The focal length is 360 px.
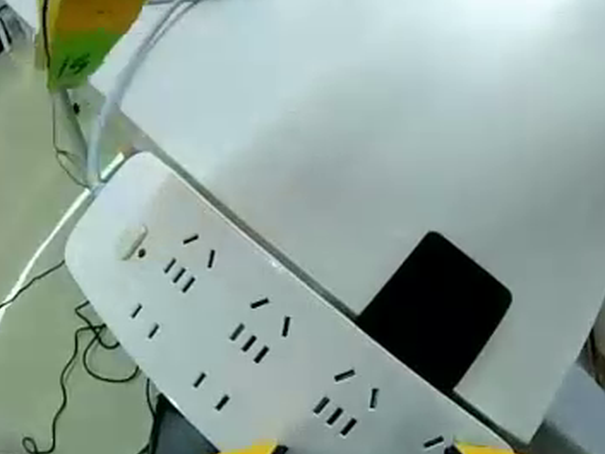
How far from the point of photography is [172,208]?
155 millimetres

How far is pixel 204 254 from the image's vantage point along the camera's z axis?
14.5 centimetres

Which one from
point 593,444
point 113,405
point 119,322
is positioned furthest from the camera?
point 113,405

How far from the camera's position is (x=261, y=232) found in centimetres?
16.1

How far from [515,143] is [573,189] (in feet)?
0.14

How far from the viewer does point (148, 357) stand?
0.436 ft

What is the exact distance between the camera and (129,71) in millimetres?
221

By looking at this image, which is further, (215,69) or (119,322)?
(215,69)

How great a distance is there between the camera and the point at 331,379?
121mm

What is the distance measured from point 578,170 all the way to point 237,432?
224 millimetres

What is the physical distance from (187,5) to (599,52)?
0.37m

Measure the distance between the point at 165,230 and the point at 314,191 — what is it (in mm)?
70

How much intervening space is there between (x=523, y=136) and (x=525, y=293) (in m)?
0.10

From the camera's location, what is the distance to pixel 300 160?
0.17 metres

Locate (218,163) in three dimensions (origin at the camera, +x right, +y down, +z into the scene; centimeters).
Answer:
(-4.3, -3.3, 17.9)

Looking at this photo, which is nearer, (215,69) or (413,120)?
(413,120)

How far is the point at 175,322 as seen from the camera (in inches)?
5.35

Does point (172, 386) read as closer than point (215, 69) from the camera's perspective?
Yes

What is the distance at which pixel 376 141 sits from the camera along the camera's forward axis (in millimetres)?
177

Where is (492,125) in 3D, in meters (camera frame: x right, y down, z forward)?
(0.105, -0.061, 0.179)

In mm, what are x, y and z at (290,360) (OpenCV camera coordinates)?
(-5, 48, 125)

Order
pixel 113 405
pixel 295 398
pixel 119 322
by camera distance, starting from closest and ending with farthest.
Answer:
pixel 295 398
pixel 119 322
pixel 113 405

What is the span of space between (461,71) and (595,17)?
270mm
